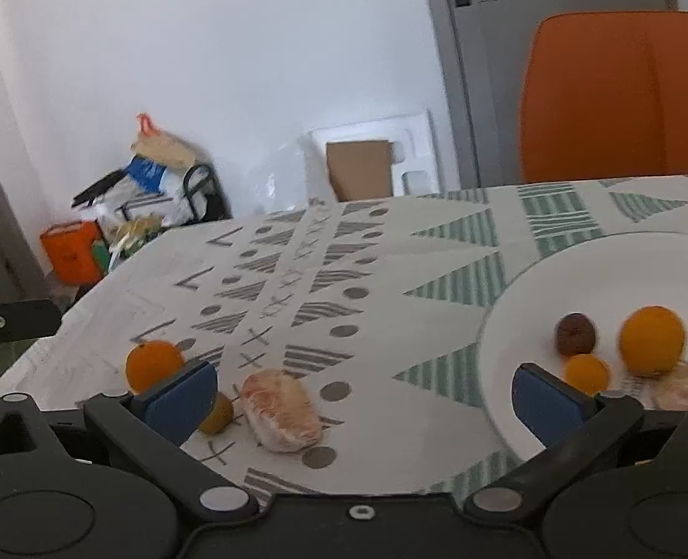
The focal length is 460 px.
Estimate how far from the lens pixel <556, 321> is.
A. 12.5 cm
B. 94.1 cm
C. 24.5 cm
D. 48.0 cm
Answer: C
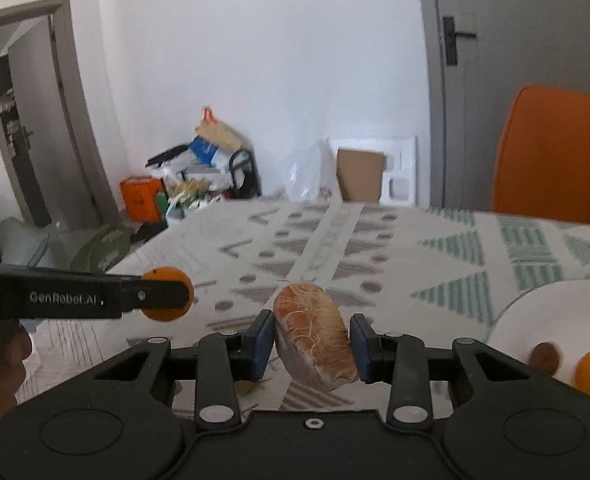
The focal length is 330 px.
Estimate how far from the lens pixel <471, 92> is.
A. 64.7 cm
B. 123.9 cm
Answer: B
